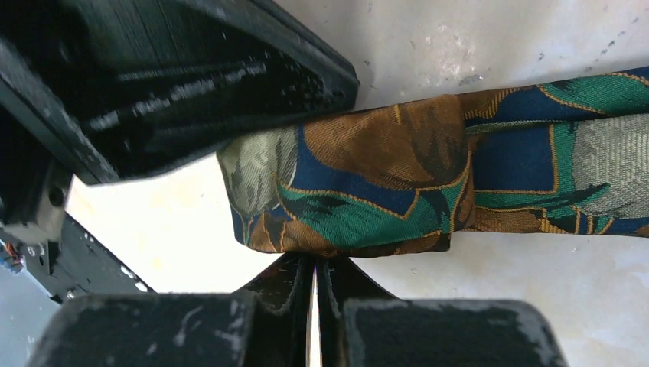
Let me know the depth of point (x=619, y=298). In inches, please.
Roughly 4.2 in.
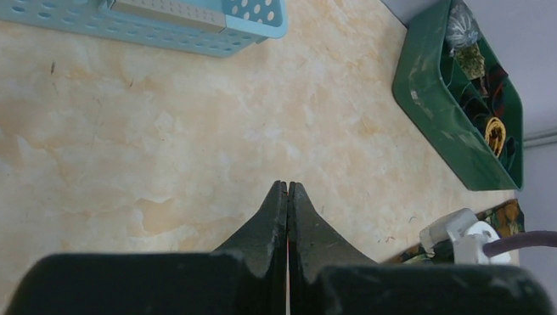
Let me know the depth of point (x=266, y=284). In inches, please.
Roughly 1.6 in.
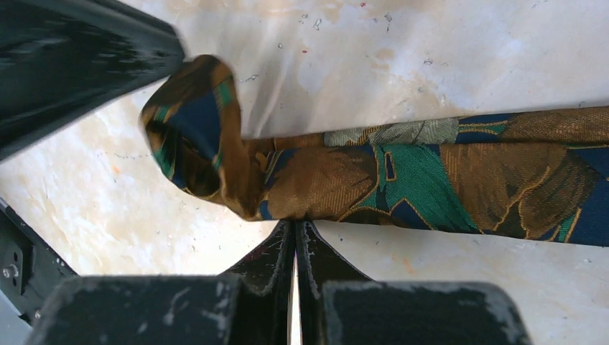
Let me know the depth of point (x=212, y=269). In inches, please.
Roughly 7.5 in.
